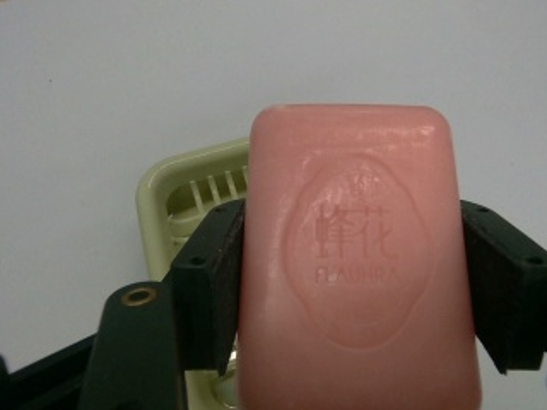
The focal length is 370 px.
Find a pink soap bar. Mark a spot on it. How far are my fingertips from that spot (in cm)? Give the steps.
Where the fingertips would meet: at (339, 229), depth ~ 11.4 cm
Pink soap bar: at (356, 333), depth ~ 6.8 cm
Ahead = object depth - fingertip depth = 6.8 - 11.4 = -4.6 cm
Right of the fingertips ~ -0.1 cm
Down from the fingertips ~ 1.6 cm
Straight-line distance = sqrt(ahead**2 + right**2 + down**2) = sqrt((-4.6)**2 + (-0.1)**2 + 1.6**2) = 4.9 cm
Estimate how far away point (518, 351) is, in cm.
6.9
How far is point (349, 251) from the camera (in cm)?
7.1
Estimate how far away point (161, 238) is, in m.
0.159
